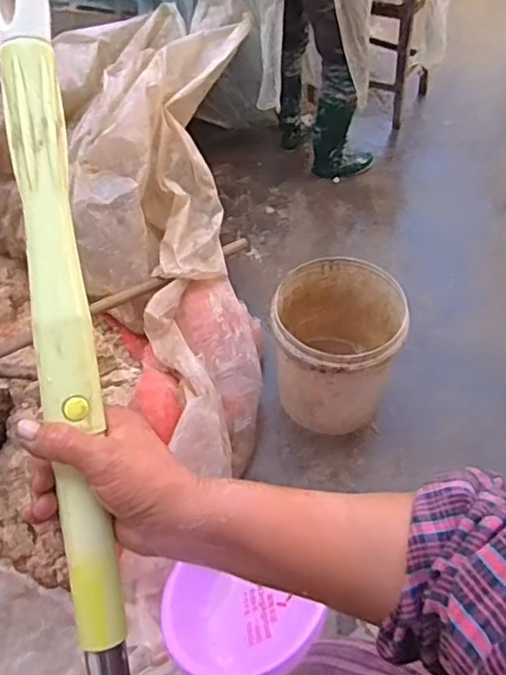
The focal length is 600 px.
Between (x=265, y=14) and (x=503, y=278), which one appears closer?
(x=265, y=14)

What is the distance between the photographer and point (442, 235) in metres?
2.155

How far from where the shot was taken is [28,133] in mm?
350

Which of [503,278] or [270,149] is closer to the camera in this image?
[503,278]

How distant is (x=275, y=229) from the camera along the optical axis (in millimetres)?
2243

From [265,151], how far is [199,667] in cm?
199.1

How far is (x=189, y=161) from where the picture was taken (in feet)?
5.879

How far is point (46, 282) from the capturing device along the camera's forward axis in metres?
0.350

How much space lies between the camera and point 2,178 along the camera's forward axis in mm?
2076

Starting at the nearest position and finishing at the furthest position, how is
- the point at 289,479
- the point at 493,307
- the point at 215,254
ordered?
the point at 289,479
the point at 215,254
the point at 493,307

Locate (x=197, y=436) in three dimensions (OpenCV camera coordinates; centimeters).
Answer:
(-11.9, 21.0, 129.8)

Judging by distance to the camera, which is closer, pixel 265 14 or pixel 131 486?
pixel 131 486

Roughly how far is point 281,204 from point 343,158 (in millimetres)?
336

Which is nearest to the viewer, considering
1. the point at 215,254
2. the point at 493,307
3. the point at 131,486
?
the point at 131,486

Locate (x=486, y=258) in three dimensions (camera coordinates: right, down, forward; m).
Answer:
(0.813, -0.280, 2.121)

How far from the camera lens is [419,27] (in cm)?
236.8

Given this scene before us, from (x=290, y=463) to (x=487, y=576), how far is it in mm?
1349

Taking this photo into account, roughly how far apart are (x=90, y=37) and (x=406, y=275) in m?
1.407

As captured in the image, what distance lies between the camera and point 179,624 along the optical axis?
1226 mm

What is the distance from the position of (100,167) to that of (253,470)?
915 mm

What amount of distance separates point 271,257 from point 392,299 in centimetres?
68.8

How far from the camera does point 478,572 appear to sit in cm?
27.1

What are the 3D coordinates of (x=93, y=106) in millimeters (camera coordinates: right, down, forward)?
(-474, -689, 1746)
